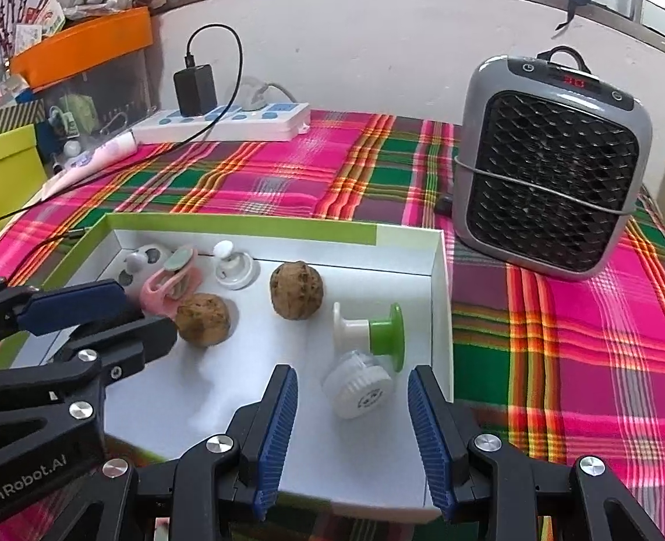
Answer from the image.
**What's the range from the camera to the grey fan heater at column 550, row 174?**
Along the camera's viewing axis, the grey fan heater at column 550, row 174 is 16.9 cm out.

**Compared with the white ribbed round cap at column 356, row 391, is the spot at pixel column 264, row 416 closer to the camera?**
Yes

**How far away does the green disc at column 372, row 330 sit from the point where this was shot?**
The green disc at column 372, row 330 is at a depth of 15.5 cm.

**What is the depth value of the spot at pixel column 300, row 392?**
In this image, the depth of the spot at pixel column 300, row 392 is roughly 16.2 cm.

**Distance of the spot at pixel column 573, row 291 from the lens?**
The scene depth at the spot at pixel column 573, row 291 is 20.0 cm.

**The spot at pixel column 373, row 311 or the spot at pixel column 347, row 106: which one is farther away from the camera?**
As for the spot at pixel column 373, row 311 and the spot at pixel column 347, row 106, the farther away is the spot at pixel column 347, row 106.

